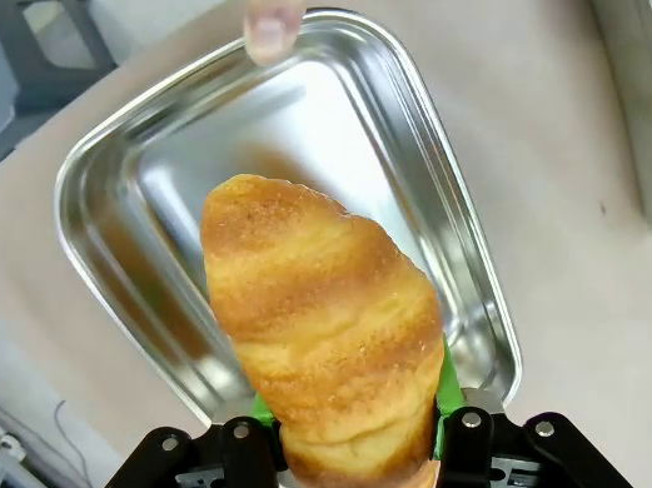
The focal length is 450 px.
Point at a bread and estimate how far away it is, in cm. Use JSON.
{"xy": [320, 329], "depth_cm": 10.1}
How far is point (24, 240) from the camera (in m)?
0.188
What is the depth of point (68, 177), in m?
0.131
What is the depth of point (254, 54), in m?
0.118
